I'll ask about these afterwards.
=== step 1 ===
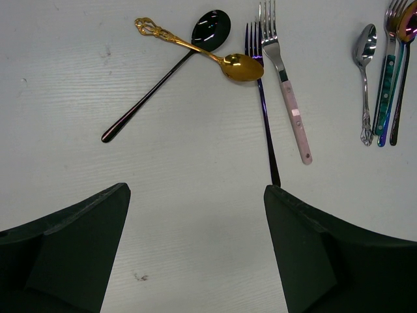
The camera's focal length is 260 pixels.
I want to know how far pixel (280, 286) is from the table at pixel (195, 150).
22.3 cm
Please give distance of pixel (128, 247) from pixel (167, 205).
6.9 cm
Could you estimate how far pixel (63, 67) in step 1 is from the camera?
28.5 cm
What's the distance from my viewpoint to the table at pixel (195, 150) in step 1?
31.8 cm
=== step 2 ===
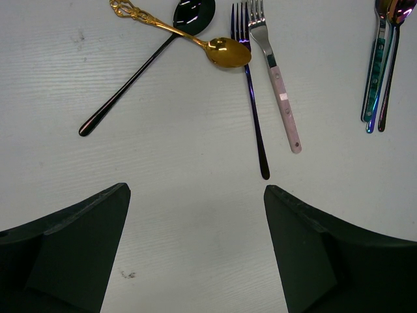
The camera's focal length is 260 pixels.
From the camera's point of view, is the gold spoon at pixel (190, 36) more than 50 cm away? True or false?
False
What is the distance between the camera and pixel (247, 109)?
31.8 cm
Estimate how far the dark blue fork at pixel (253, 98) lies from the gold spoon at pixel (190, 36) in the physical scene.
10.4 cm
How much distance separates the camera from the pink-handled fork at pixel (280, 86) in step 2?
31.9 cm
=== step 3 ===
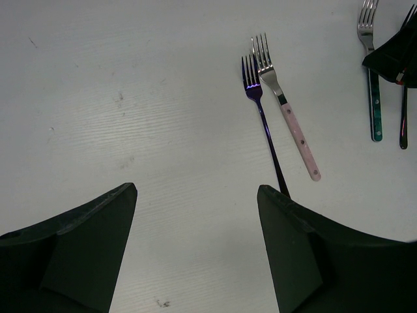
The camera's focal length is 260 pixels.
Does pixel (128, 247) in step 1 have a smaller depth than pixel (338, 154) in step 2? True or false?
True
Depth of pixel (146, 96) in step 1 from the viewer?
30.2 cm
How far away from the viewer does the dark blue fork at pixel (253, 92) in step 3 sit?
34.9 cm
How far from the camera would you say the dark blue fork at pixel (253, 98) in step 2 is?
31.7 cm
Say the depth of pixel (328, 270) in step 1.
7.4 cm
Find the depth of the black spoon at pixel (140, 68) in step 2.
28.1 cm
